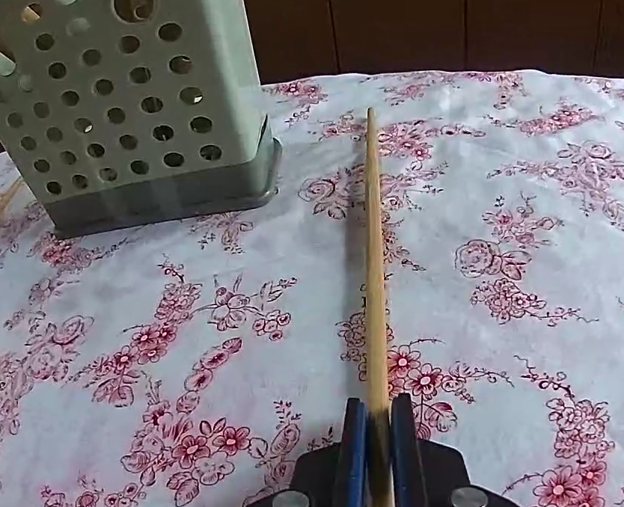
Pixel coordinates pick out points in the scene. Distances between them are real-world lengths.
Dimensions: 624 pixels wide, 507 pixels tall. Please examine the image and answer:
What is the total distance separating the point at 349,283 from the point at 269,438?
6.4 cm

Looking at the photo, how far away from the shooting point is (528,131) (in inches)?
8.86

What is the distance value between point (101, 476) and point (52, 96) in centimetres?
15.2

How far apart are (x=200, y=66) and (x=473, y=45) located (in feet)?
4.147

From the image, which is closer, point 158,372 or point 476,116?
point 158,372

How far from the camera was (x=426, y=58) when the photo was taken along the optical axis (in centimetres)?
124.9

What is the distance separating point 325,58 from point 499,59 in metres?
0.513

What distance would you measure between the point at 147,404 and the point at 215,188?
0.102 m

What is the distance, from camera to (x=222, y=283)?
17.8 cm

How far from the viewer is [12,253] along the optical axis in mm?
232

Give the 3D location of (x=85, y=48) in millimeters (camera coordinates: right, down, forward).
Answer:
(-92, -82, 155)

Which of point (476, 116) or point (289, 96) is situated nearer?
point (476, 116)

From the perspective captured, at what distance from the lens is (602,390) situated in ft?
0.379

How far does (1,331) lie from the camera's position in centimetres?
18.7

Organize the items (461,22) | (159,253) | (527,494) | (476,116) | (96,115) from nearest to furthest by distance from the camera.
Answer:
(527,494)
(96,115)
(159,253)
(476,116)
(461,22)

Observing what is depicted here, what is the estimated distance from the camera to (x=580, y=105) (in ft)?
0.794

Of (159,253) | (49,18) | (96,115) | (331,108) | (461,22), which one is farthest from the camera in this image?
(461,22)

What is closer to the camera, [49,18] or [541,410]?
[541,410]

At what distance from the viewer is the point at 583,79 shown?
0.879ft

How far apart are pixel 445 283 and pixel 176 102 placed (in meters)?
0.127

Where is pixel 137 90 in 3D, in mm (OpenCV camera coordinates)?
(-72, -67, 170)

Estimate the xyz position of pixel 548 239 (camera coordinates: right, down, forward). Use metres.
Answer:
(0.093, -0.007, 0.166)

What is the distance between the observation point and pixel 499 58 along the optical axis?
3.956 ft
